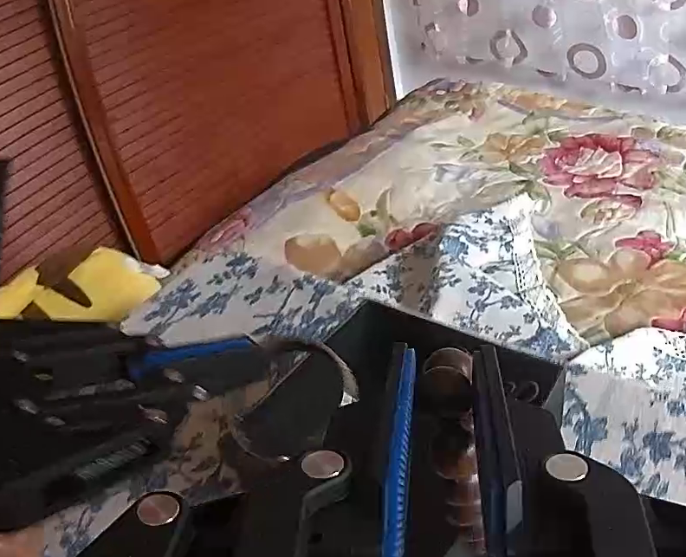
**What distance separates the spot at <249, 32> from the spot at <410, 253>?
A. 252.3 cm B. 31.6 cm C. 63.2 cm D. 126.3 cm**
C.

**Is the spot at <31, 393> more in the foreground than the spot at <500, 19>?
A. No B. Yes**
B.

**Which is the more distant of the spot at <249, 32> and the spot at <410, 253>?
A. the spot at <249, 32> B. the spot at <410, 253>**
A.

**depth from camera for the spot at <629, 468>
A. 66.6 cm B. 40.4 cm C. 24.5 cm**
C.

